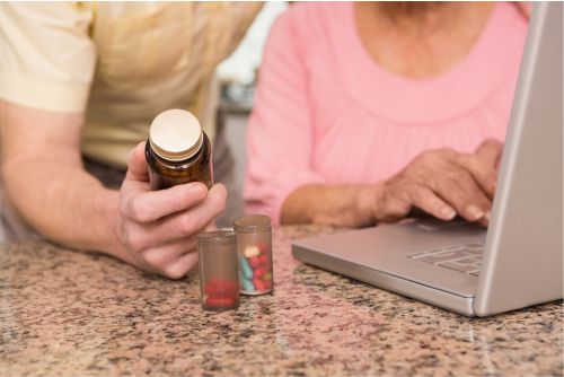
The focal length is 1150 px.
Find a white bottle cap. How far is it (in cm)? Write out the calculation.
Pixel: (175, 134)
Edge pixels: (149, 132), (202, 138)
Size in the image = √((202 − 149)² + (138 − 132)²) = 53 px
Real size ≈ 4.2 cm
Depth = focal length × real size ÷ size in the image = 1150 × 4.2 ÷ 53 = 91.1 cm
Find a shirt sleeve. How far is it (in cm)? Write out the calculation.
Pixel: (280, 126)
Edge pixels: (273, 221), (289, 11)
Size in the image = √((289 − 273)² + (221 − 11)²) = 211 px
Real size ≈ 28.0 cm
Depth = focal length × real size ÷ size in the image = 1150 × 28.0 ÷ 211 = 152.6 cm
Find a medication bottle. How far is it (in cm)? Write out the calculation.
Pixel: (178, 150)
Edge pixels: (169, 110), (185, 182)
Size in the image = √((185 − 169)² + (182 − 110)²) = 74 px
Real size ≈ 5.9 cm
Depth = focal length × real size ÷ size in the image = 1150 × 5.9 ÷ 74 = 91.7 cm
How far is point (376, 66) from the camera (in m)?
1.521
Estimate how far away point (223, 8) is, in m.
1.466
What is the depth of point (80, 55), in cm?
130.4
